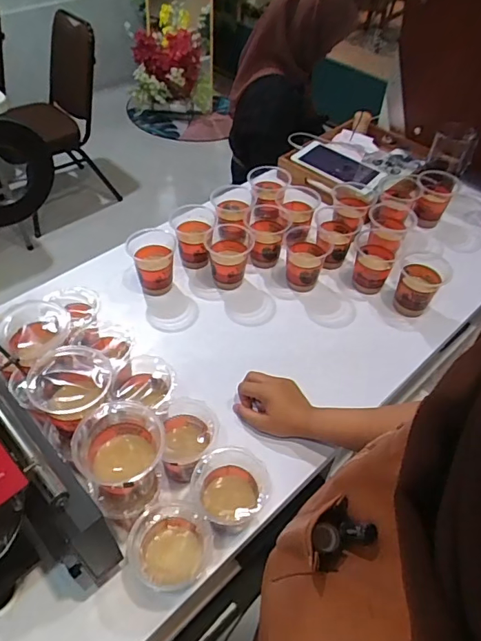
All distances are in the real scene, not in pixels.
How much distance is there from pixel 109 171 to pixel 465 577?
2501 millimetres

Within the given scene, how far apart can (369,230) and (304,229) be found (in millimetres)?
123

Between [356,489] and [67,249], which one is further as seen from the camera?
[67,249]

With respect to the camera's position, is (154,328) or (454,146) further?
(454,146)

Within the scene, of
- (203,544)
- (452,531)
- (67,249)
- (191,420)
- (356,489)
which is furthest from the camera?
(67,249)

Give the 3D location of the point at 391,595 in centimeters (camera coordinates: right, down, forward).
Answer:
(8.3, 15.3, 26.2)

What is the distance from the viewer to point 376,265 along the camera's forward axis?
85.5 centimetres

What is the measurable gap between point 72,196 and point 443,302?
202.1 centimetres

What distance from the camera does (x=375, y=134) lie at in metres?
1.233

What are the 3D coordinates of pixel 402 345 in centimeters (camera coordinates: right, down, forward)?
(28.6, 4.5, 83.8)

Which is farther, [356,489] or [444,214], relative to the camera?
[444,214]

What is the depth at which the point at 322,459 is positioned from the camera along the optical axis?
2.289 feet

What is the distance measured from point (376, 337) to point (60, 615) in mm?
627

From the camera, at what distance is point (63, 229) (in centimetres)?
220.8

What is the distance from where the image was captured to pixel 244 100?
1419 millimetres

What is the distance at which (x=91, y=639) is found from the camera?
0.538 metres

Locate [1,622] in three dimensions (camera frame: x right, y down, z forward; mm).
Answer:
(-277, 349, 547)

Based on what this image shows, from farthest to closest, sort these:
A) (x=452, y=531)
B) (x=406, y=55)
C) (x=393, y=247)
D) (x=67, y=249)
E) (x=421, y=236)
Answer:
(x=67, y=249) > (x=406, y=55) > (x=421, y=236) > (x=393, y=247) > (x=452, y=531)

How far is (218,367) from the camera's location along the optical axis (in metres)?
0.795

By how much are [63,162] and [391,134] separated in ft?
5.433

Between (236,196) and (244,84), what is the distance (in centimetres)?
63.2

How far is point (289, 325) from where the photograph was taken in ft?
2.817

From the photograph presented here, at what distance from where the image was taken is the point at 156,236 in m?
0.869
